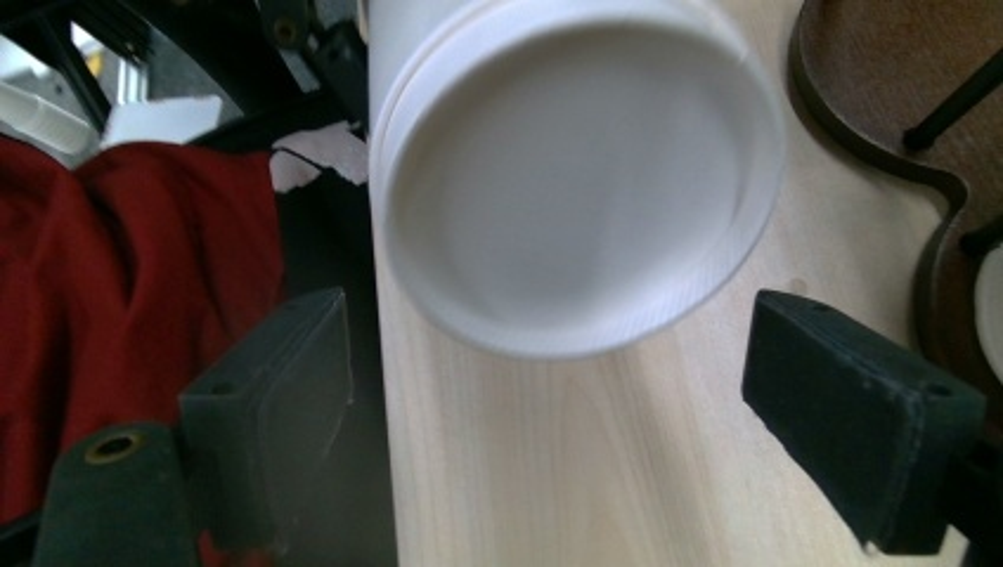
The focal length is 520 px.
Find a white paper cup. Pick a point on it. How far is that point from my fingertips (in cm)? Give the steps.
Where the fingertips would meet: at (541, 312), depth ~ 11.2 cm
White paper cup: at (576, 171), depth ~ 7.8 cm
Ahead = object depth - fingertip depth = 7.8 - 11.2 = -3.4 cm
Right of the fingertips ~ 0.3 cm
Down from the fingertips ~ -2.3 cm
Distance = sqrt(ahead**2 + right**2 + down**2) = sqrt((-3.4)**2 + 0.3**2 + (-2.3)**2) = 4.1 cm
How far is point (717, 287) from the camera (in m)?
0.088
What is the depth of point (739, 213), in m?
0.083
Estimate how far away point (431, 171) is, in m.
0.074
